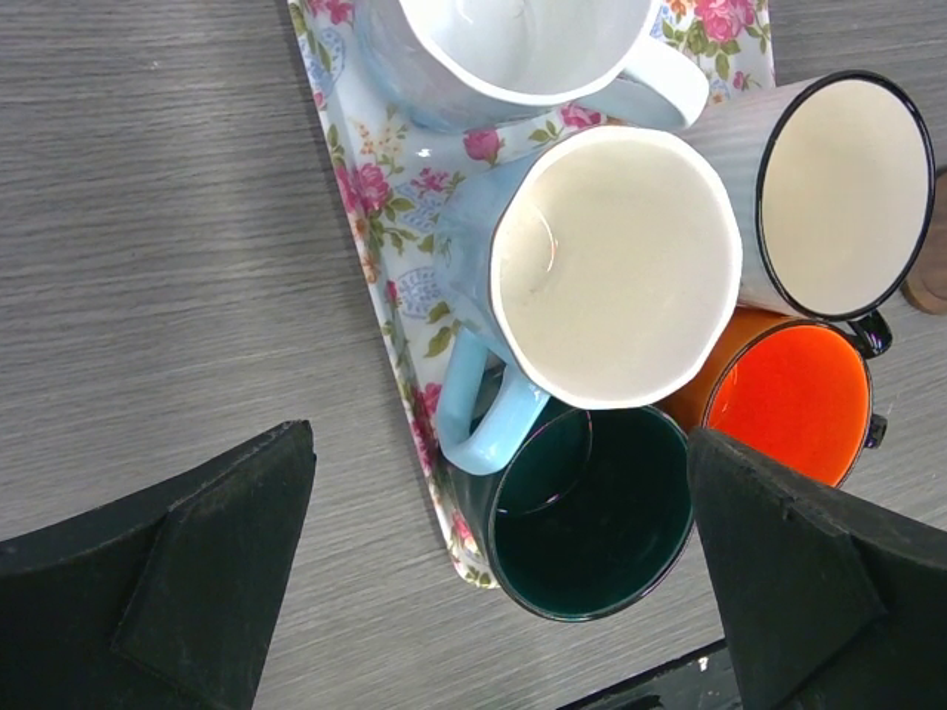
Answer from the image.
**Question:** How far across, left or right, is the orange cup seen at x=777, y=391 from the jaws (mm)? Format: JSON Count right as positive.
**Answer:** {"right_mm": 127}

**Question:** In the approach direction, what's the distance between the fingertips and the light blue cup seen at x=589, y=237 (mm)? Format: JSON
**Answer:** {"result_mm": 114}

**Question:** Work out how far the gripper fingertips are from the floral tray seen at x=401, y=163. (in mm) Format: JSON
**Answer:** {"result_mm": 161}

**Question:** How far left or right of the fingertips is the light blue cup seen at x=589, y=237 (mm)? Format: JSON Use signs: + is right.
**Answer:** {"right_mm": 34}

